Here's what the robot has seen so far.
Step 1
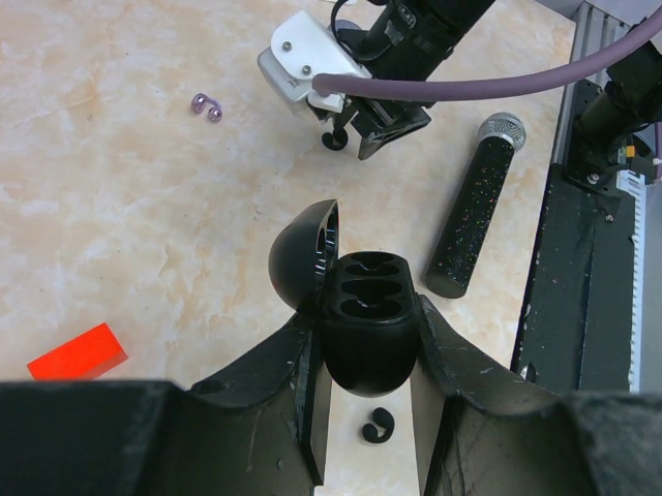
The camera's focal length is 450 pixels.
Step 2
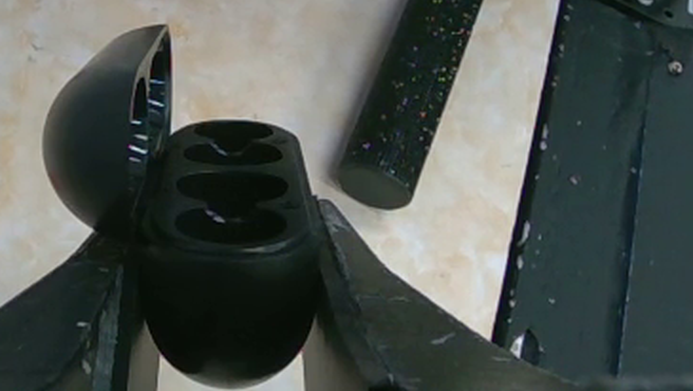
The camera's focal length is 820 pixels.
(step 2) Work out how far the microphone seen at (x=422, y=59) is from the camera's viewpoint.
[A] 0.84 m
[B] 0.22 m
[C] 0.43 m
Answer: C
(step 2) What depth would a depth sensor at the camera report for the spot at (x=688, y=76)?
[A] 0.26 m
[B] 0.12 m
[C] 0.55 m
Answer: C
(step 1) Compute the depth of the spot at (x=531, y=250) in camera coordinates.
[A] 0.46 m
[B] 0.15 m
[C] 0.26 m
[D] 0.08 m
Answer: A
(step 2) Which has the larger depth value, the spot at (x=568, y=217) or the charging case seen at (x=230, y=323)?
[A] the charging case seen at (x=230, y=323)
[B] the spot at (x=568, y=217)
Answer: B
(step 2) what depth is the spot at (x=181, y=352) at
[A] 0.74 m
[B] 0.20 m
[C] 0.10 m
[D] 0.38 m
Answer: C
